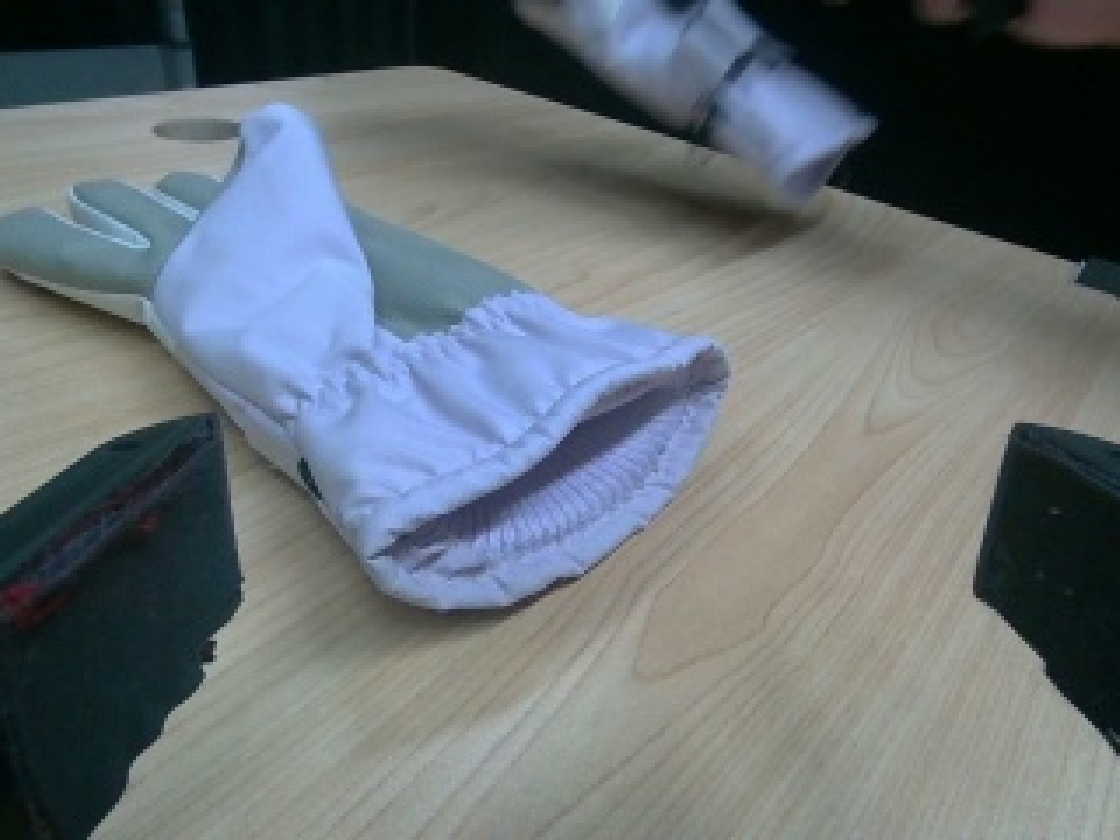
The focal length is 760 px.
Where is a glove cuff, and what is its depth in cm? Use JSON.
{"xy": [502, 446], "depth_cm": 15.9}
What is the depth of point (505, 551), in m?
0.164
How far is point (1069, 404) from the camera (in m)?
0.268
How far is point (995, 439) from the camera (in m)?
0.246
